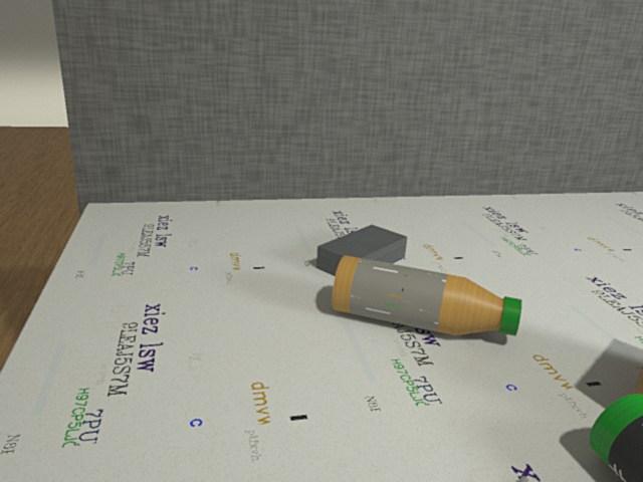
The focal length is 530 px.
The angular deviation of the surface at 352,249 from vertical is 90 degrees.
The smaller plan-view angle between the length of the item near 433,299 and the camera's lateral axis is 18 degrees.
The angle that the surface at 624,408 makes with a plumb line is 62 degrees.
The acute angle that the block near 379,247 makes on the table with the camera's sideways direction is 49 degrees.
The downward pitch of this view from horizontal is 23 degrees.
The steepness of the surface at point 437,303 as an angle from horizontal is 66 degrees.
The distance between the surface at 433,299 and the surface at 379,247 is 5.1 inches.
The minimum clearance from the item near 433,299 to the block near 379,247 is 0.9 inches.
